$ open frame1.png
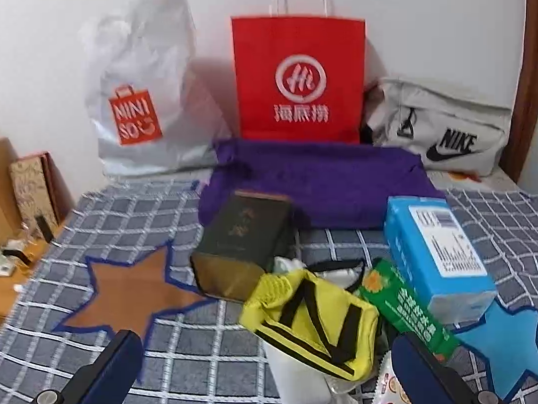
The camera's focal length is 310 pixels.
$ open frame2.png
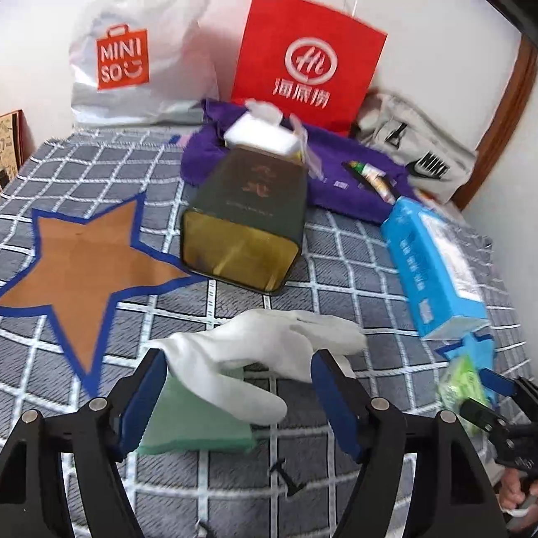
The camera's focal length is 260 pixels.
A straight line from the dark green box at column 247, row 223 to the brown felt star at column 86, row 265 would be 13.3 centimetres long.
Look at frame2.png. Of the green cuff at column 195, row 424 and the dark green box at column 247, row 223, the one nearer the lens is the green cuff.
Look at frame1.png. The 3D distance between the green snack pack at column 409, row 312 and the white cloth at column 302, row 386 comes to 12.5 centimetres.
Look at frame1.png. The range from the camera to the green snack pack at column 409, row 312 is 25.6 centimetres.
